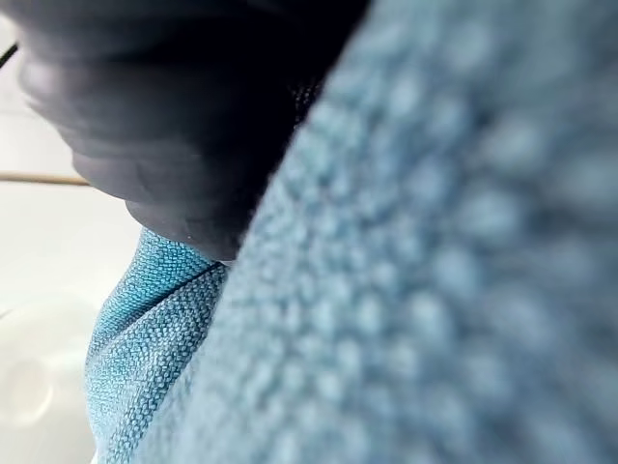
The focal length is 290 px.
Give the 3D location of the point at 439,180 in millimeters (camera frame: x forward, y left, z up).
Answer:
(34, -16, 7)

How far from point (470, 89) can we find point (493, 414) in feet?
0.115

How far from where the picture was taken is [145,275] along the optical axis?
7.9 centimetres

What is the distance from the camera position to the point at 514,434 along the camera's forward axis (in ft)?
0.093

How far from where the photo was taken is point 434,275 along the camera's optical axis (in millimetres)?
34

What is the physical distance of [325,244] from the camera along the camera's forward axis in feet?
0.131

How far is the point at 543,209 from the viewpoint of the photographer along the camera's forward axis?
3.0cm

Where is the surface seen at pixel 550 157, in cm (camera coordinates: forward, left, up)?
(2.9, -2.5, 0.9)

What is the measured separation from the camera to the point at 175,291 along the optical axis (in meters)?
0.076

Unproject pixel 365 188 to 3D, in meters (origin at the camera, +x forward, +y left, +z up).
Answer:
(0.038, -0.008, 0.007)

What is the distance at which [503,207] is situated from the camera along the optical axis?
31 millimetres

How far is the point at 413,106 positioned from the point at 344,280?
0.075 ft

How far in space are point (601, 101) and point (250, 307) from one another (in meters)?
0.046

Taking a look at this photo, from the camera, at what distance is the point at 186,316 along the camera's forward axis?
2.77 inches

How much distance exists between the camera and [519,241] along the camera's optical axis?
0.031 meters

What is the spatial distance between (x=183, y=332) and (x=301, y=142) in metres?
0.053

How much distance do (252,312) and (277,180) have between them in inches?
0.80

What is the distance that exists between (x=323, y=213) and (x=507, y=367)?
1.06 inches
